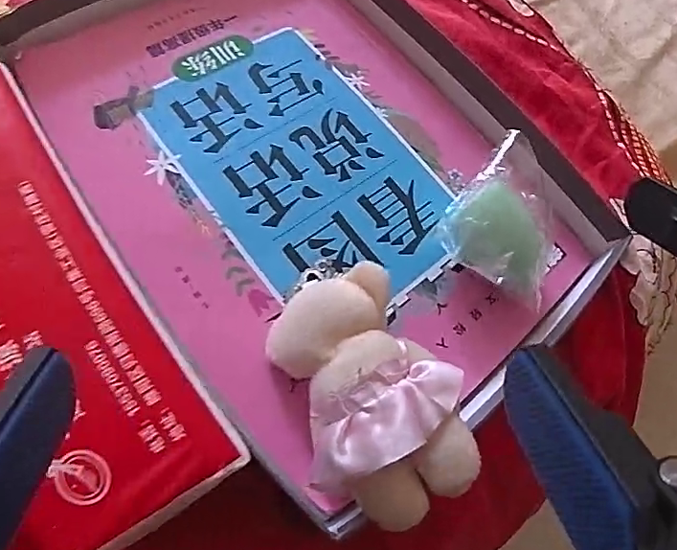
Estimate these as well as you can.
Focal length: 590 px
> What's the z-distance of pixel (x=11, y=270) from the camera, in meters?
Roughly 0.164 meters.
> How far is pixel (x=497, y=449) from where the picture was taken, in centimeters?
I'd estimate 27.2 centimeters.
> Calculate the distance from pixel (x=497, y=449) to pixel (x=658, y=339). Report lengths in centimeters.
roughly 18.1 centimeters
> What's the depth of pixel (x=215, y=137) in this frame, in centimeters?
Around 29.3 centimeters.
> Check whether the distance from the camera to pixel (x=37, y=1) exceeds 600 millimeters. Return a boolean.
false
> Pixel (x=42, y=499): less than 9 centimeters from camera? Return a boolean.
false
